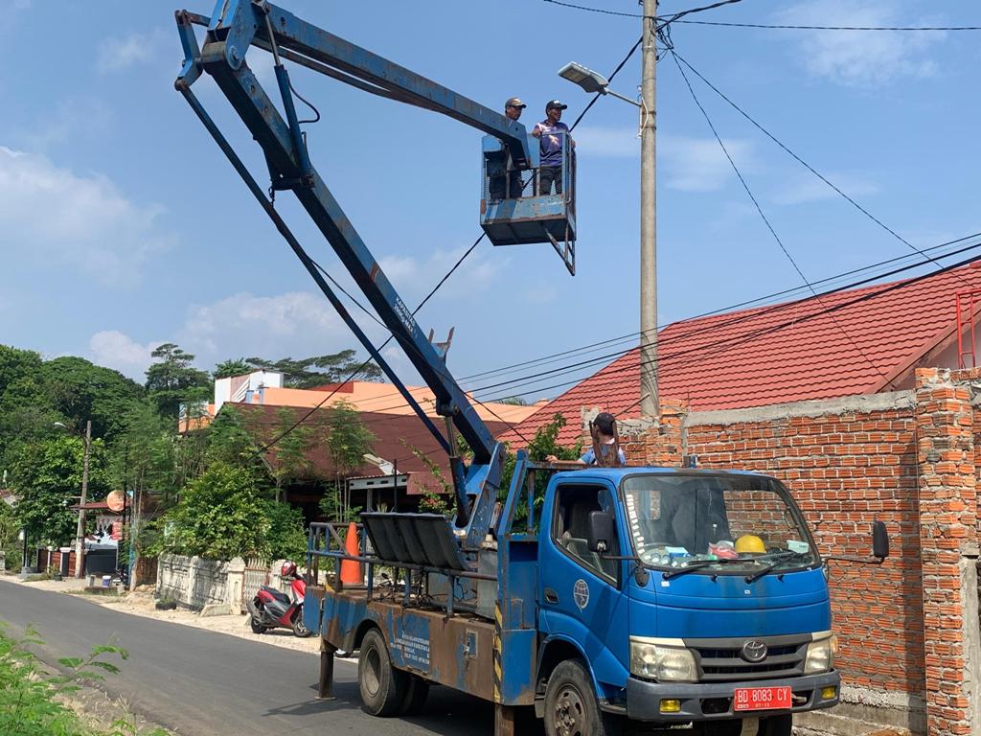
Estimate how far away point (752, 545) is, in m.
7.13
